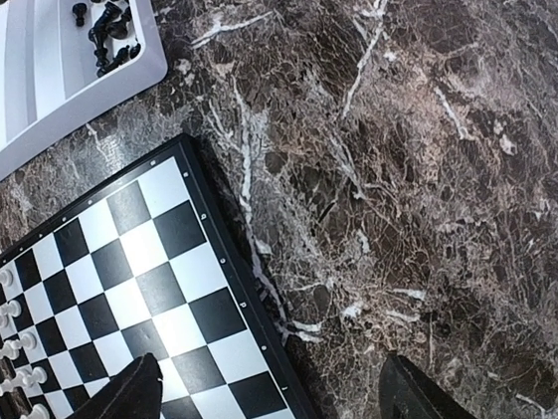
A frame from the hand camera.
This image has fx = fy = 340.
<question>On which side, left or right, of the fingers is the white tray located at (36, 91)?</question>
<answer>left</answer>
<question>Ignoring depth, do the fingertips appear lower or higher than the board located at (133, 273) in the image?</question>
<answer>lower</answer>
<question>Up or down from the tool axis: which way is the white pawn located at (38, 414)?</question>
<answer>down</answer>
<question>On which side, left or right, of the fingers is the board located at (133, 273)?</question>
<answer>left</answer>
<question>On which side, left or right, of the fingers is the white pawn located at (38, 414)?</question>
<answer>left</answer>
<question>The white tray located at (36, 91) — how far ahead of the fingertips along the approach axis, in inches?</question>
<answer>about 9.3 in</answer>
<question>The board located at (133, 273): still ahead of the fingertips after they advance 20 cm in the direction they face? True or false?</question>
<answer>false</answer>
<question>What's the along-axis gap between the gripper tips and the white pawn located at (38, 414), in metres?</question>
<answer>about 0.056 m</answer>
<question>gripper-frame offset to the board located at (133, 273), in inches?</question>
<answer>left 3.9 in / down 2.2 in / forward 4.8 in</answer>
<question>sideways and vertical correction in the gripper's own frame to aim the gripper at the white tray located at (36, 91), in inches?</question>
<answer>left 9.3 in / up 2.8 in</answer>
